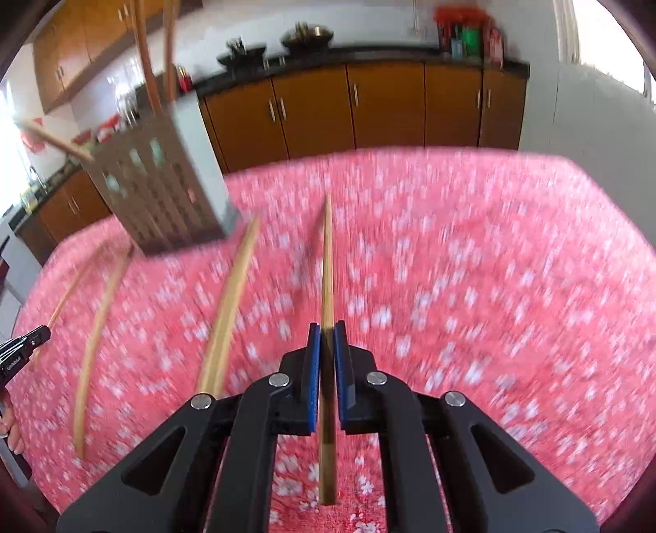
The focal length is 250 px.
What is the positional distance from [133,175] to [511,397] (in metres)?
0.35

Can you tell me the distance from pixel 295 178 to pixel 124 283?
25.6 cm

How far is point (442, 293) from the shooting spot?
169 millimetres

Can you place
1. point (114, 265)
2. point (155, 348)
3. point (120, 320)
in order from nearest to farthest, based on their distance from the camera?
point (155, 348)
point (120, 320)
point (114, 265)

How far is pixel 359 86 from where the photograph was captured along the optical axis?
105.6cm

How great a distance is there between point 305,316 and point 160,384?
0.13 meters

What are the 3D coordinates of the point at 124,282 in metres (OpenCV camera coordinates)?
(-0.241, 0.019, 0.228)

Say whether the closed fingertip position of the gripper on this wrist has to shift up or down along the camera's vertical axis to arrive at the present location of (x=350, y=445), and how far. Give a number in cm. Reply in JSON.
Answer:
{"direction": "down", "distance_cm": 6.0}

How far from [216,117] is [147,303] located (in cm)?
131.6

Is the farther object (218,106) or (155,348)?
(218,106)

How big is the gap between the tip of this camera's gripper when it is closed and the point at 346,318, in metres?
0.04

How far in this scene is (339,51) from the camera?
126.8 centimetres

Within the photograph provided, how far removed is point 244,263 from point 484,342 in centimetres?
20.2

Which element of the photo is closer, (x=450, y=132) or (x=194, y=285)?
(x=194, y=285)

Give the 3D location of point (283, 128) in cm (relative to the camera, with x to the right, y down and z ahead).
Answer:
(-23.9, -74.7, 121.2)

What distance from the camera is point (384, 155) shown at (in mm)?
338

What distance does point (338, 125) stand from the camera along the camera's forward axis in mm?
1218

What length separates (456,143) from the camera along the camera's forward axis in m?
1.28

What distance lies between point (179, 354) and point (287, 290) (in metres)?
0.10

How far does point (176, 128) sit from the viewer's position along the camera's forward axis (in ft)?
0.51

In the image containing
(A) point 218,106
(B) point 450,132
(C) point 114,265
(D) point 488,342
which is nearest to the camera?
(D) point 488,342

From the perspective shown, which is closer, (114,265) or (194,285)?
(194,285)

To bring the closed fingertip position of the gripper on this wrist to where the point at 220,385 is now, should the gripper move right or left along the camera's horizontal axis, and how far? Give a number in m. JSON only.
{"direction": "left", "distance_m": 0.072}

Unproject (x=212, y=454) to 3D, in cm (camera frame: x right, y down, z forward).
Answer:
(-3.3, 5.5, 5.2)

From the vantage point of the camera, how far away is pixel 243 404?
0.07 meters

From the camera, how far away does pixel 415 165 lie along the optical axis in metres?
0.31

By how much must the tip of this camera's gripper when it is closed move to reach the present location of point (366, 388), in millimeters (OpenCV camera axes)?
(12, 4, -54)
